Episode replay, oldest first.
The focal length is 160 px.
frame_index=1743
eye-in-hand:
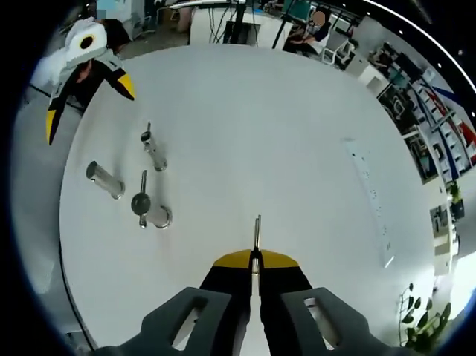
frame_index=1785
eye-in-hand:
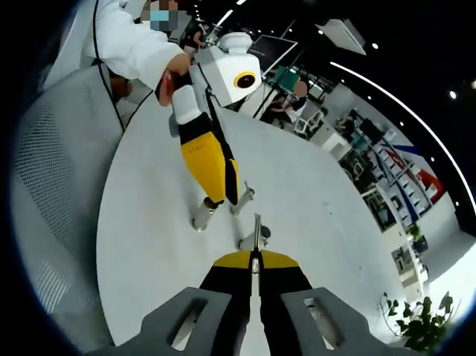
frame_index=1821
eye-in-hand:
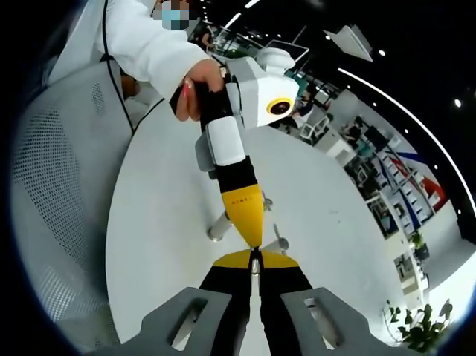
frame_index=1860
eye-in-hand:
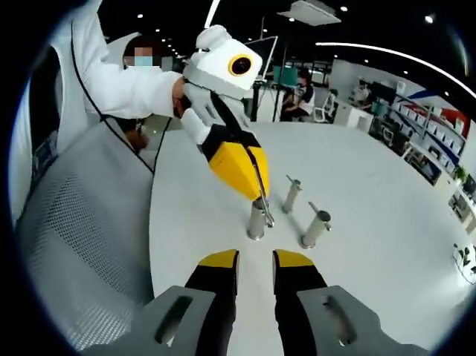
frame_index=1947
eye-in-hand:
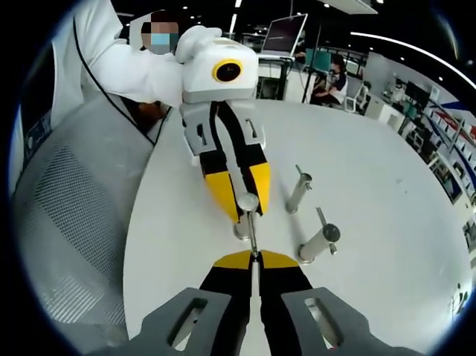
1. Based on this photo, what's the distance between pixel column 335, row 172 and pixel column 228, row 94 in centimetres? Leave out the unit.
24.0
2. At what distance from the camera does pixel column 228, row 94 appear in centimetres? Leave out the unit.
14.2
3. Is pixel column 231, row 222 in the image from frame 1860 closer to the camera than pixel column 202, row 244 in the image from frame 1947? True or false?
False.
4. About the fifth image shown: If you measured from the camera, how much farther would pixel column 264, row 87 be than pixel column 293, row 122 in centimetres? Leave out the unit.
167.9
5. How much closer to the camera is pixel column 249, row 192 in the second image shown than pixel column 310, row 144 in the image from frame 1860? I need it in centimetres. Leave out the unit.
26.2
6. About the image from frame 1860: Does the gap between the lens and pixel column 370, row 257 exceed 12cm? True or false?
True.
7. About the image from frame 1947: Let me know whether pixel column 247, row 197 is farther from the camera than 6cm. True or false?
True.
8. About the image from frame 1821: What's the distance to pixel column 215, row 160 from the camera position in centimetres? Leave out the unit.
10.0
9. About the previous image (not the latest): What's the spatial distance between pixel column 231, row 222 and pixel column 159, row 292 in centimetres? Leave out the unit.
15.1
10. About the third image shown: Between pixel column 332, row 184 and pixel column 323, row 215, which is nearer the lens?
pixel column 323, row 215
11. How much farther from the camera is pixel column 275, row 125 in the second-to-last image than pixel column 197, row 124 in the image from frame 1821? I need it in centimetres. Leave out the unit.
22.1
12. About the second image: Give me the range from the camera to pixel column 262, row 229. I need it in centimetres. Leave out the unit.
19.8
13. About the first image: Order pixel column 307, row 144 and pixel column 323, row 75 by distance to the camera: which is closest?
pixel column 307, row 144
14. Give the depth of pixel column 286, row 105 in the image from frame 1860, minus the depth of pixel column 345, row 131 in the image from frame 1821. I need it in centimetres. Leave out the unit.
-168.2
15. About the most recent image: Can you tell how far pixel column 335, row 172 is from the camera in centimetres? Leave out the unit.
27.1
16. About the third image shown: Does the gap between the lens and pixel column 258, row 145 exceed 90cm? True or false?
False.
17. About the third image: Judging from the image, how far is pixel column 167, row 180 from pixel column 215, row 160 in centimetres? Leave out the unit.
17.8
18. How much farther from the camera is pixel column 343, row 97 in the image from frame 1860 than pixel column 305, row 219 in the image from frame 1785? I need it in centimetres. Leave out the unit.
335.1
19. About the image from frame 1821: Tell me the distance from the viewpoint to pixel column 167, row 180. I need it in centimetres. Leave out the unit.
23.7
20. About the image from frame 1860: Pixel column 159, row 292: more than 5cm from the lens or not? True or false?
True.
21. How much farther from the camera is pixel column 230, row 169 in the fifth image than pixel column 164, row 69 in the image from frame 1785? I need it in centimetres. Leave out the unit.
11.5
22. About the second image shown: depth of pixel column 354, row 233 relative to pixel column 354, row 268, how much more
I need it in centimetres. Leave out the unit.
13.5
